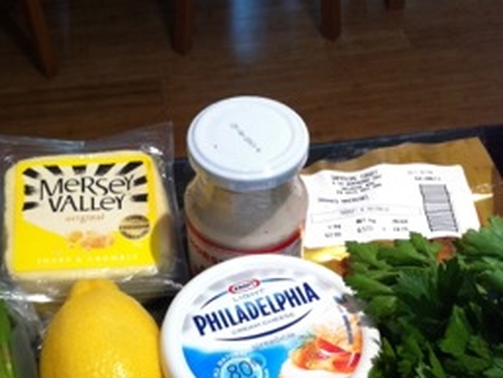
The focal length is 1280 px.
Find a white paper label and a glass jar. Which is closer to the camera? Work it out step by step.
White paper label: at (388, 204), depth ≈ 76.0 cm
Glass jar: at (245, 181), depth ≈ 63.5 cm
Compare the depths: 63.5 < 76.0
Closer to the camera: glass jar
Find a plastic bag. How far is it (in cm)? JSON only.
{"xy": [87, 214], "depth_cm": 73.0}
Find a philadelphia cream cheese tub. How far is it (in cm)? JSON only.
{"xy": [269, 349], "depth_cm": 64.6}
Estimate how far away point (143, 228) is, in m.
0.725
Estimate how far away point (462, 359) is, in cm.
57.8
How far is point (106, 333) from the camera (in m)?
0.636
